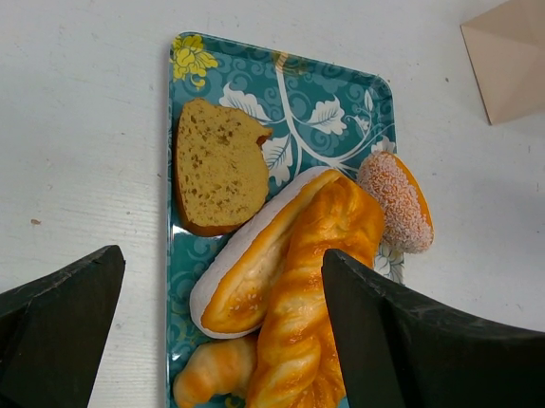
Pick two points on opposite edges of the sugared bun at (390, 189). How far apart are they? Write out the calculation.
Physical size ≈ 11.1 cm
Opposite edges: (373, 152), (419, 251)
Apparent size = √((419 - 373)² + (251 - 152)²) = 109 px
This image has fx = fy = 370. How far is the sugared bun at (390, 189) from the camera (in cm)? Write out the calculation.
Depth = focal length × physical size / apparent size = 370 × 11.1 / 109 = 37.7 cm
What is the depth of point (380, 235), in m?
0.322
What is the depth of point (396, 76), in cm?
46.6
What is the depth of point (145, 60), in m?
0.339
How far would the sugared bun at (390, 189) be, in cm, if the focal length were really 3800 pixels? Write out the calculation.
Depth = focal length × physical size / apparent size = 3800 × 11.1 / 109 = 387.0 cm
